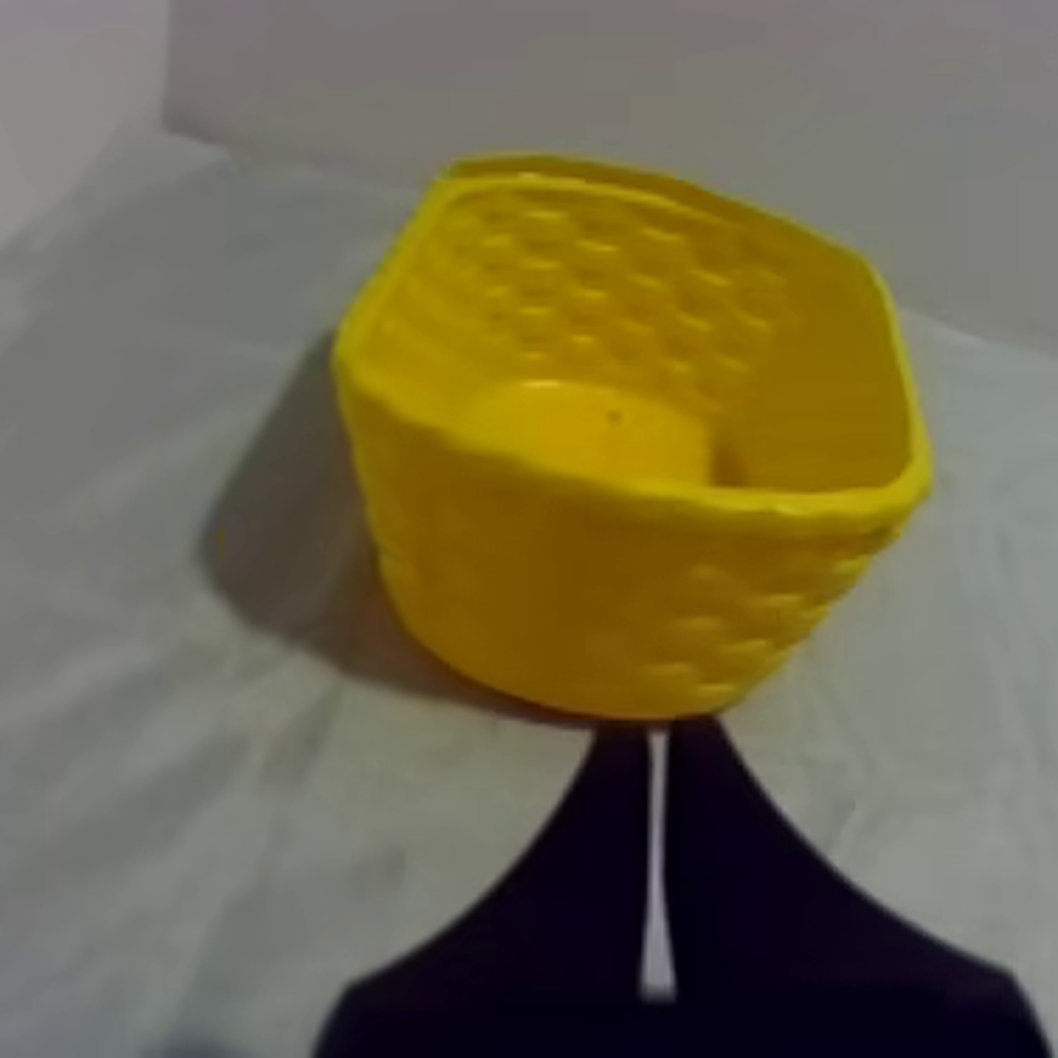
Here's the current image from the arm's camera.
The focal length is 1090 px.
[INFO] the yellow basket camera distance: 52.4 cm
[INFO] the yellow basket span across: 17.9 cm
